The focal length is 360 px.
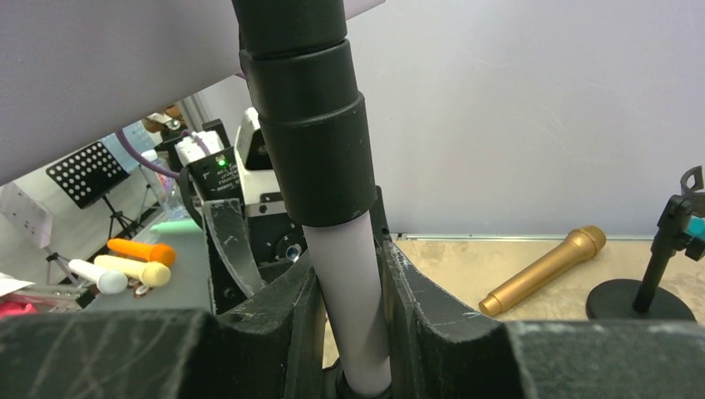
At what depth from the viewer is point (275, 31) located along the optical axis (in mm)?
77

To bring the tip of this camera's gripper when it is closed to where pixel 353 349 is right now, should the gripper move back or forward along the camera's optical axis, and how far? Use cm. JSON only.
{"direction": "back", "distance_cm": 2.5}

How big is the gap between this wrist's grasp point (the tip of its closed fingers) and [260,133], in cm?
14.2

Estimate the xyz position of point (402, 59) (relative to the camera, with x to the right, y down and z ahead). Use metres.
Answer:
(0.069, -0.229, 0.568)

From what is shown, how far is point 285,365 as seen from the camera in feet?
0.198

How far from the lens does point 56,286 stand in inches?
28.86

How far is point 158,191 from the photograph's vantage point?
0.880m

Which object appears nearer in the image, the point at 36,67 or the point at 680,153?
the point at 36,67

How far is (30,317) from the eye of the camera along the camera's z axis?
0.034 m

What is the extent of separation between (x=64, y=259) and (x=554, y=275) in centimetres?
243.4

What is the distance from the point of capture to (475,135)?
60.6 cm

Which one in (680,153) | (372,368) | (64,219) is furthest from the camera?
(64,219)

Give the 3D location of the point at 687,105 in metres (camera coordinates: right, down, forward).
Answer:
(0.462, -0.138, 0.501)

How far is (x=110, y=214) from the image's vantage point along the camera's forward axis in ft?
7.476

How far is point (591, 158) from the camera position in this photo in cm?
57.5

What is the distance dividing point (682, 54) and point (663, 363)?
631 millimetres

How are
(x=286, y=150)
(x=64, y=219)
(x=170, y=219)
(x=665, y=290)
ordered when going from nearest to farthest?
1. (x=286, y=150)
2. (x=665, y=290)
3. (x=170, y=219)
4. (x=64, y=219)

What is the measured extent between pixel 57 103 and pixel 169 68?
29mm

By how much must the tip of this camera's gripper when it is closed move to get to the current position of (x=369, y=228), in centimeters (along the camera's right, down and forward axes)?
(0.5, -1.9, -3.8)

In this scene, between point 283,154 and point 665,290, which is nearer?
point 283,154

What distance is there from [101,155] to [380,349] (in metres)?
2.626

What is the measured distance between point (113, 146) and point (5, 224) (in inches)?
27.98

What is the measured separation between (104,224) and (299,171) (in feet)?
8.780

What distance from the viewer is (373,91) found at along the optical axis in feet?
2.005

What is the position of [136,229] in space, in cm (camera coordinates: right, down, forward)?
(-151.0, 17.3, 243.1)

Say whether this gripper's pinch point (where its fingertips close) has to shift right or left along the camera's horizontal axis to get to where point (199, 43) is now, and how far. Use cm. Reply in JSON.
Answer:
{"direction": "left", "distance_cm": 4.6}

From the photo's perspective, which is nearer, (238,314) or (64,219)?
(238,314)
